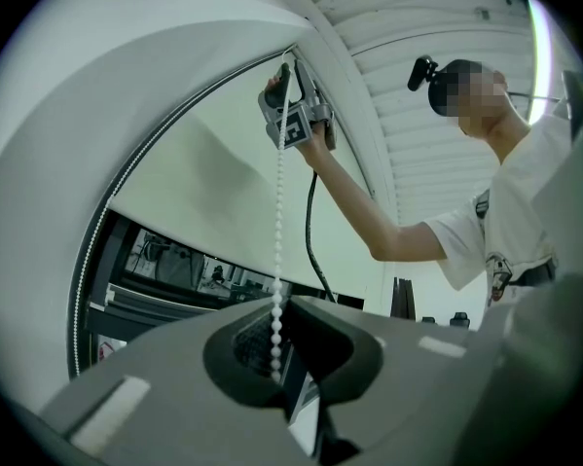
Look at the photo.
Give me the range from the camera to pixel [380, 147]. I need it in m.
About 1.144 metres.

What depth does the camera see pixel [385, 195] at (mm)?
About 1635 millimetres.

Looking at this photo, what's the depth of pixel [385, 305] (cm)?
I'd estimate 216.3 centimetres.

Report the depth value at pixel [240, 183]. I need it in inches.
The camera is 11.6 inches from pixel [240, 183].

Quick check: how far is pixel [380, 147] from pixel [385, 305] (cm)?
approx 245.5 centimetres

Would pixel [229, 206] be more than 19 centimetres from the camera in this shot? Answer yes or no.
yes

